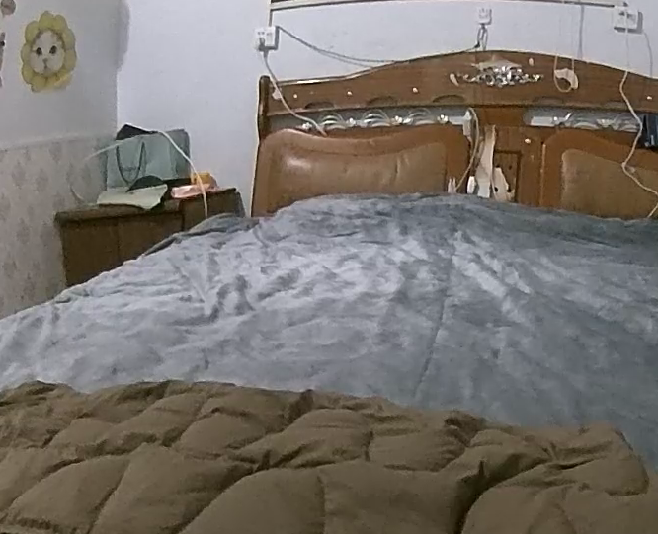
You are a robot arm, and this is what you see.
From the camera's viewpoint, is the spot at column 214, row 495 closer in than the spot at column 209, row 152?
1) No
2) Yes
-> 2
Distance of the spot at column 209, row 152 relative to the spot at column 214, row 495?
1) 31.3 in
2) 89.7 in
3) 53.0 in
4) 18.5 in
-> 2
The spot at column 389, row 24 is how far from the camera?
1) 86.1 in
2) 53.2 in
-> 1
